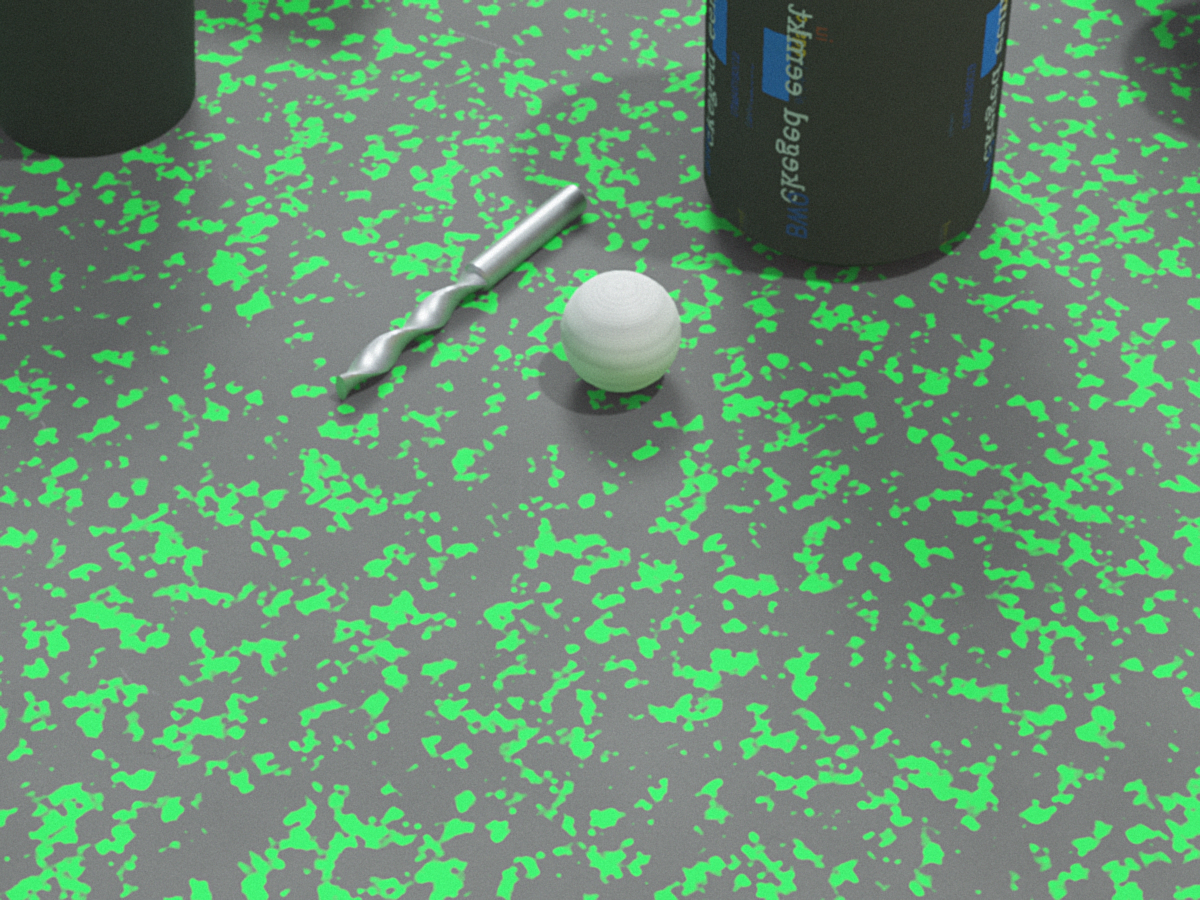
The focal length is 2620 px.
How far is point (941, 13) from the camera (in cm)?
53.7
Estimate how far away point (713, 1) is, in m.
0.559
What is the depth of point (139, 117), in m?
0.618
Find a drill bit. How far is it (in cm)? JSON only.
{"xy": [467, 283], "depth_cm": 57.7}
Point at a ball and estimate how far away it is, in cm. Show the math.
Location: (620, 331)
Edges: (621, 271), (621, 391)
Size in the image = 391 - 271 = 120 px
Physical size: about 2.5 cm
Distance from the camera = focal length * physical size / size in the image = 2620 * 2.5 / 120 = 54.6 cm
